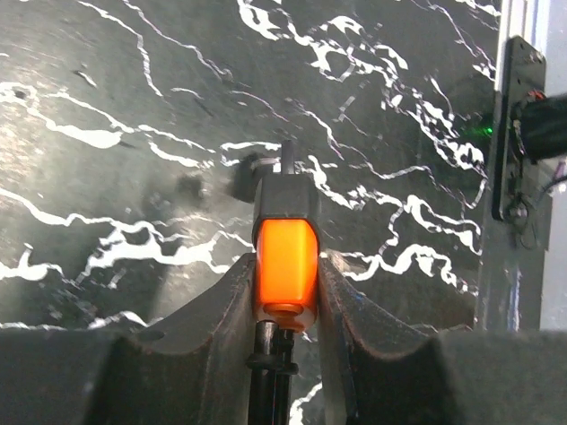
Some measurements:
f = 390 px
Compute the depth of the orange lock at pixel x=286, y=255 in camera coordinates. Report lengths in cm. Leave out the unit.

11.1

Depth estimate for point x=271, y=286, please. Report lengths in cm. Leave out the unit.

10.8

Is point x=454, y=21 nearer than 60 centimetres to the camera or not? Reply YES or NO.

YES

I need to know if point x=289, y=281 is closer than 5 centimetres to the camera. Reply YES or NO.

NO

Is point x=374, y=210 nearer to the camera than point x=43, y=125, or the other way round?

point x=43, y=125

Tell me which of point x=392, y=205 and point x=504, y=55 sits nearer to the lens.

point x=392, y=205

